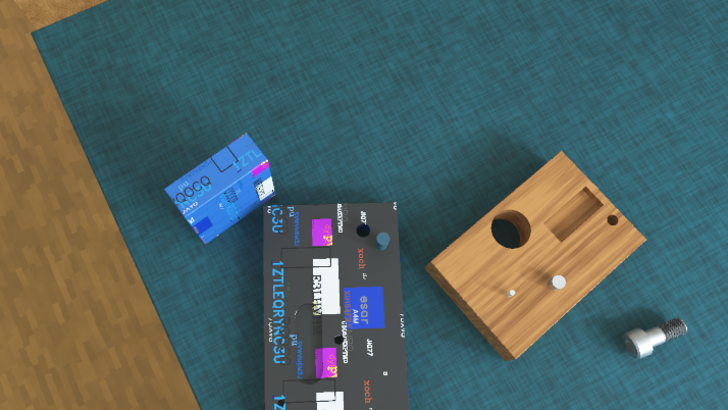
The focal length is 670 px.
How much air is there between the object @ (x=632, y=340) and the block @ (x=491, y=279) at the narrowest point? 5.0 cm
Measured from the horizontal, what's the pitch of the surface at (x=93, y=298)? 0 degrees
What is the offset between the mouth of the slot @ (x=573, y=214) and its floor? 0.9 cm
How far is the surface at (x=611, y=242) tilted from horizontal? 0 degrees
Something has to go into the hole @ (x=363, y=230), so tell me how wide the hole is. 1.3 cm
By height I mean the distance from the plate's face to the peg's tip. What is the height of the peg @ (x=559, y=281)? 1.3 cm
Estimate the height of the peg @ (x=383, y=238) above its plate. 2.3 cm
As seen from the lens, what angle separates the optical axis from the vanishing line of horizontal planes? 74 degrees
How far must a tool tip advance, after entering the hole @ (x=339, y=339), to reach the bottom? 1.4 cm
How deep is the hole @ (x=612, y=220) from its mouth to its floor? 1.1 cm
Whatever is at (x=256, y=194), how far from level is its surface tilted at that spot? 90 degrees
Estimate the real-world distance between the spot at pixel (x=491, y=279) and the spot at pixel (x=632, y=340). 13.5 cm
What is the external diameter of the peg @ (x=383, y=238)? 1.1 cm
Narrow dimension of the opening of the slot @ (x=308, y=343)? 2.3 cm
